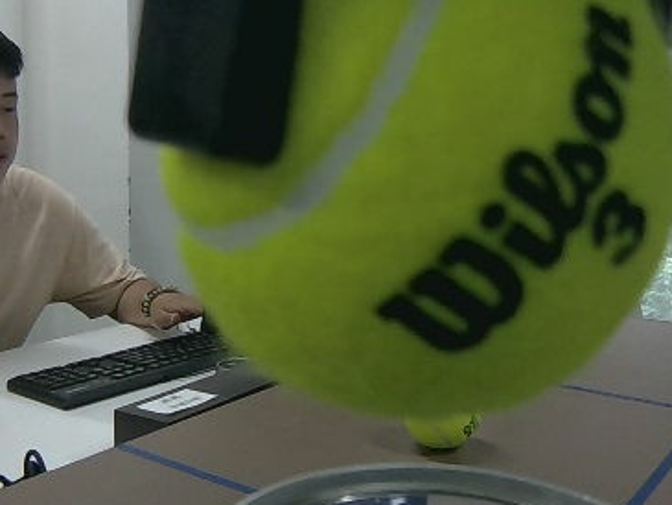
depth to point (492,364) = 12.1 centimetres
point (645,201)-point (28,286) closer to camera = Point (645,201)
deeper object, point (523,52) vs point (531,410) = Point (531,410)
